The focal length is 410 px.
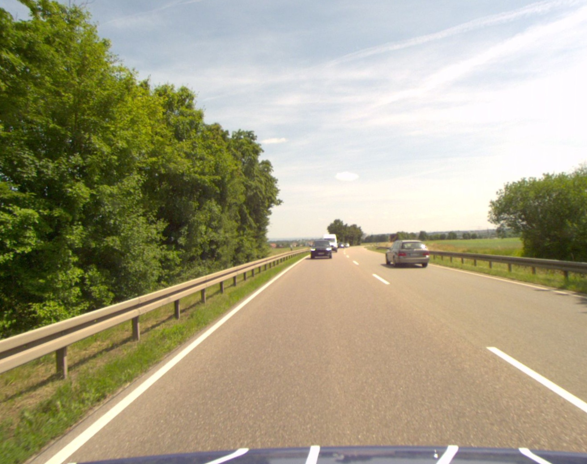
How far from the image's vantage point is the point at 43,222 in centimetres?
829

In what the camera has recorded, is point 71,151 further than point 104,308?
Yes

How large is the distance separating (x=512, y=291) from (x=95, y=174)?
12002 millimetres

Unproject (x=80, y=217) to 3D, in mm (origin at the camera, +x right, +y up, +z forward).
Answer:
(-4955, 327, 9815)

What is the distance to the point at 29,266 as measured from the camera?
10.5 m

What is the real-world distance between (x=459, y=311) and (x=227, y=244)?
45.3ft

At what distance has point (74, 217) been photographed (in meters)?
9.04

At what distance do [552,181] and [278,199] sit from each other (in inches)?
820

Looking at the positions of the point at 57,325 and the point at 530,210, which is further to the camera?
the point at 530,210

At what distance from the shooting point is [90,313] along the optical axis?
426 inches

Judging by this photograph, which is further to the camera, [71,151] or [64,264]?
[71,151]

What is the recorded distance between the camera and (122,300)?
428 inches

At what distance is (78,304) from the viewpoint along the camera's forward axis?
1004 cm

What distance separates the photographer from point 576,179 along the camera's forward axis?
3067cm

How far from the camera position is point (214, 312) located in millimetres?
9393

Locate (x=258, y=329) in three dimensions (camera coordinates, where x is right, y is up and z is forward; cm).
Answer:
(-65, -186, 771)

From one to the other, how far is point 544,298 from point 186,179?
11.5m

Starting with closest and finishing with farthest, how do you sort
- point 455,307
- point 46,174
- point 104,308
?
point 46,174 < point 455,307 < point 104,308

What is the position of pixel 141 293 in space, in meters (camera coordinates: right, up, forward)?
(-4.16, -1.70, 11.40)

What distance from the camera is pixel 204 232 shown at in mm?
15831

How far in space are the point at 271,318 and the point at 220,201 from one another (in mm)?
11394

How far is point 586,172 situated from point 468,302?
33.6m

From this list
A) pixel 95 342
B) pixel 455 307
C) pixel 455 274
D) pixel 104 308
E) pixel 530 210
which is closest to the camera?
pixel 95 342
